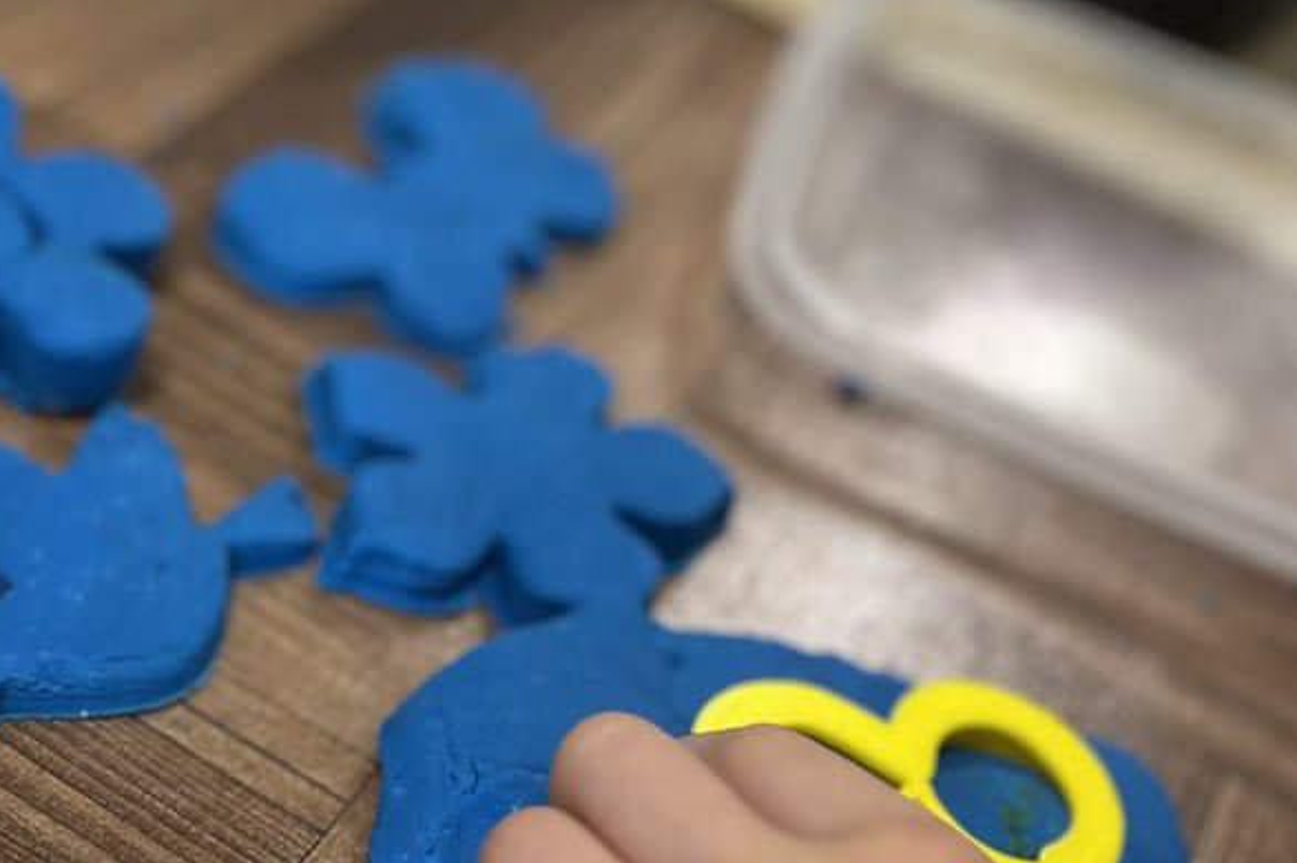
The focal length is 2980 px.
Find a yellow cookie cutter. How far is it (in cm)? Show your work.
Position in the image: (979, 729)
Edges: (744, 680), (1116, 861)
Apparent size = sqrt((1116 - 744)^2 + (861 - 680)^2) = 414 px
True size ≈ 5.8 cm
Distance = focal length * true size / apparent size = 2980 * 5.8 / 414 = 41.7 cm
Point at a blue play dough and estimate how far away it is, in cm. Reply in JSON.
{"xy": [667, 680], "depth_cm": 42.8}
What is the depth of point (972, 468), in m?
0.50
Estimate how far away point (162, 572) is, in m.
0.42
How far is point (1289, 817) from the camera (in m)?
0.45
